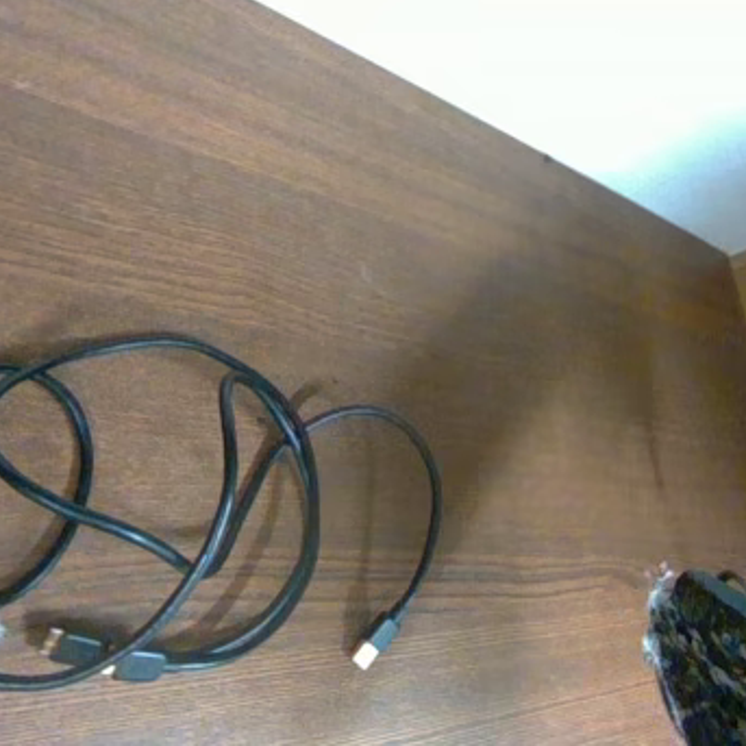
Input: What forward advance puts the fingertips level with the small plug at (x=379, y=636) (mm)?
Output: 216 mm
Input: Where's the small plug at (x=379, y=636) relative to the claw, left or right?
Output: Right
